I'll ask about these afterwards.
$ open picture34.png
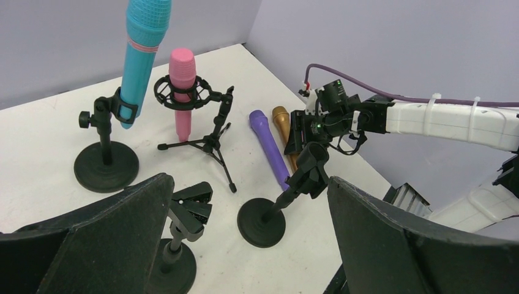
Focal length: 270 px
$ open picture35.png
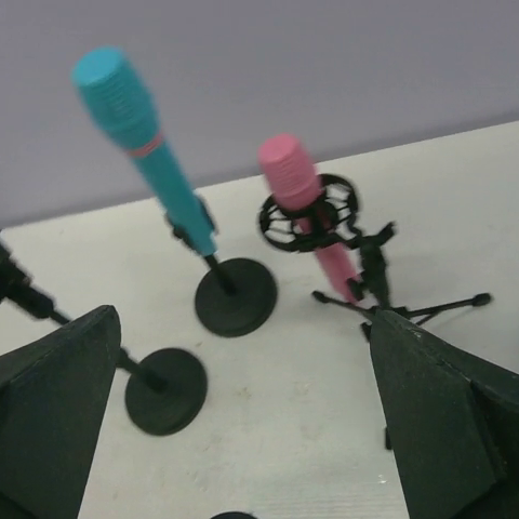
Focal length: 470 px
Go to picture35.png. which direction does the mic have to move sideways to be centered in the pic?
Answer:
Right.
